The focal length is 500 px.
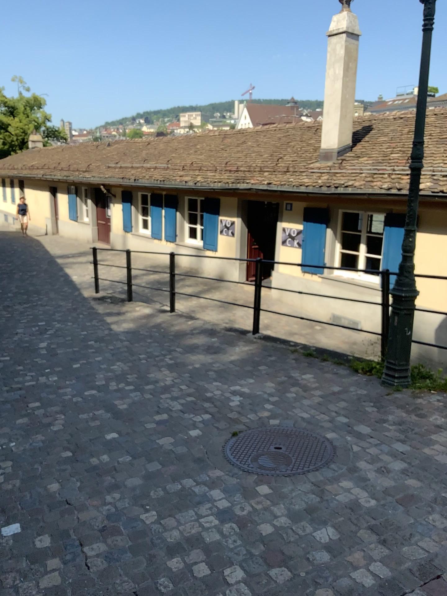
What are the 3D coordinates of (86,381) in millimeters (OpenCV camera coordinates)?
(-1327, 821, 4797)

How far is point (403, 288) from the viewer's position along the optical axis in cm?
429

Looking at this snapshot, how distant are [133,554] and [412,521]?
1.36 m

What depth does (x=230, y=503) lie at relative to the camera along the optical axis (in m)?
2.68

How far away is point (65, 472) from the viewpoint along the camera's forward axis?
310 cm

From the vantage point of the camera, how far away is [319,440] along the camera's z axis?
133 inches

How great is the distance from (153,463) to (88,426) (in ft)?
2.83

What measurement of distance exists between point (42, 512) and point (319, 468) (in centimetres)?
159

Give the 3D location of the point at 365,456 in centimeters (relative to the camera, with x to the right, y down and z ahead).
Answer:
(88, 100, 313)

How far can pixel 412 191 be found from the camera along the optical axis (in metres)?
4.06

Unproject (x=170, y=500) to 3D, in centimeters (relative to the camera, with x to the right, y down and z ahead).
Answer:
(-30, 111, 273)

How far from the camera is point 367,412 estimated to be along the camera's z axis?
12.6ft

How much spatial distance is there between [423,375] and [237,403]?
5.85ft

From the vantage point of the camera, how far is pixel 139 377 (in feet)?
16.2

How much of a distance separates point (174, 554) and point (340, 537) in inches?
30.6

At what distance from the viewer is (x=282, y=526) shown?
246 centimetres

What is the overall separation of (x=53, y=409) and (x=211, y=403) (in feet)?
4.30

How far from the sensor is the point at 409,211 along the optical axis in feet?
13.5
